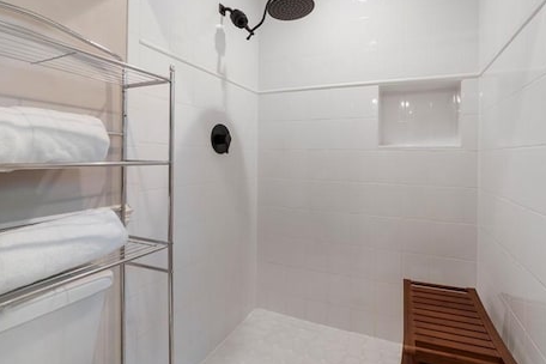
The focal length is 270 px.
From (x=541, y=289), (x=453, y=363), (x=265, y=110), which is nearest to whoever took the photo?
(x=541, y=289)

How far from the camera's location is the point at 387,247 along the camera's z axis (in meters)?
1.55

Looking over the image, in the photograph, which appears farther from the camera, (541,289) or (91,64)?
(91,64)

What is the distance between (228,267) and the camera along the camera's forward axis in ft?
5.53

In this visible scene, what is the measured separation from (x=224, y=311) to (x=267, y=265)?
40cm

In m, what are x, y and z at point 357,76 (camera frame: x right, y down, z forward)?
(0.52, -0.65, 1.55)

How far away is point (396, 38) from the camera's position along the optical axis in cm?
144

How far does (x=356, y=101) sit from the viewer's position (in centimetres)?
156

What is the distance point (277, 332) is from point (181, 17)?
1.83 meters

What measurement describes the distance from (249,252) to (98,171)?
111 centimetres

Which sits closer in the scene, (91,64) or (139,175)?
(91,64)

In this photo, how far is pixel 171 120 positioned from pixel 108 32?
0.37 meters

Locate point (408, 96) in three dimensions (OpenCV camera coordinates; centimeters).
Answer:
(84, -53, 153)

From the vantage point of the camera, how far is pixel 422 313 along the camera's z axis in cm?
109

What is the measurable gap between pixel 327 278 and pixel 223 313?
65 centimetres

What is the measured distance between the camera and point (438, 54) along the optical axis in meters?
1.35

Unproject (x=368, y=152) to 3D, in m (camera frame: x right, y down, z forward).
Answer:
(0.59, -0.18, 1.56)

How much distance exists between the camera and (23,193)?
2.77 feet

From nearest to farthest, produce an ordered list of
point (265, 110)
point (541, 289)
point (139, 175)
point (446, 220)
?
point (541, 289) < point (139, 175) < point (446, 220) < point (265, 110)

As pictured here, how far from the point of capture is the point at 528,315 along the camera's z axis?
2.55 feet

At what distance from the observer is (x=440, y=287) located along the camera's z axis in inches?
50.8

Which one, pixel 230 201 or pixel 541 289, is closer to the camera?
pixel 541 289

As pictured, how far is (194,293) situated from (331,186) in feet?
3.13
